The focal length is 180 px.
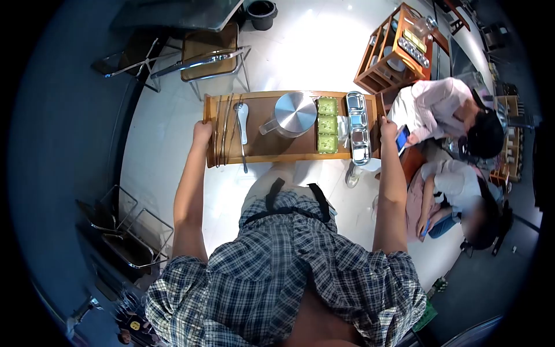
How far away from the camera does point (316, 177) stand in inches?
57.59

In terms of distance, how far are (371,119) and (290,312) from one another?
0.680m

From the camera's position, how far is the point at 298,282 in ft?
0.616

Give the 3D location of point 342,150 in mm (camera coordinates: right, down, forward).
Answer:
(237, -63, 613)

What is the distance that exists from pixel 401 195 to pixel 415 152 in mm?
870

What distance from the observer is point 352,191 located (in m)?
1.538

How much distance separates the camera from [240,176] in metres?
1.531

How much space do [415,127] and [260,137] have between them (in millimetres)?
972

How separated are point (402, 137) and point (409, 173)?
367mm

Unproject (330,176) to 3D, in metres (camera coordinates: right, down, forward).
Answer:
(0.457, 0.083, 1.470)

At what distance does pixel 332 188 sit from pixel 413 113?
92.8 centimetres

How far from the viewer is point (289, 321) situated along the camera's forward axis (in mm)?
129

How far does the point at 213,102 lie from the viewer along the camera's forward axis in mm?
580

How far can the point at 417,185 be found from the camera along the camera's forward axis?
91.7 centimetres

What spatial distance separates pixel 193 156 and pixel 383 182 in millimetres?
514

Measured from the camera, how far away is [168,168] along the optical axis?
5.136 feet

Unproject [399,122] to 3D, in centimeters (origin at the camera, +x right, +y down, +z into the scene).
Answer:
(70.2, -25.6, 81.6)

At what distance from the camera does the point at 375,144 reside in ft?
2.014
